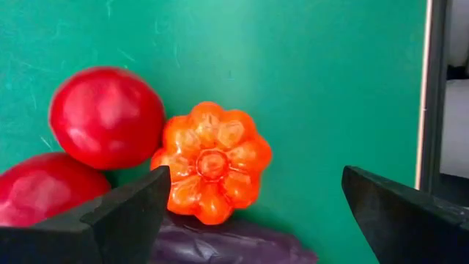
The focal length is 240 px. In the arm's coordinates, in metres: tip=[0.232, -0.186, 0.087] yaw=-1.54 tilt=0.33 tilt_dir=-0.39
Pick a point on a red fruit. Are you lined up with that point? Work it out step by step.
Red fruit: pixel (106, 118)
Going straight down, the gripper lands at: (242, 160)
Error right in the image: about -0.081 m
Error up in the image: about 0.028 m
Image right, in the arm's axes = (cos(yaw), sin(yaw)) = (cos(-1.54), sin(-1.54)) = (0.031, -1.000)
Image up, in the arm's axes = (-sin(yaw), cos(yaw)) = (1.000, 0.031)
Move = error right * image right + error up * image up = -0.081 * (0.031, -1.000) + 0.028 * (1.000, 0.031) = (0.025, 0.082) m
Target = tip + move = (0.232, -0.186) + (0.025, 0.082) = (0.257, -0.104) m
Length of the move = sqrt(0.025^2 + 0.082^2) = 0.086 m
Lined up (within 0.02 m)? 0.086 >= 0.02, so no
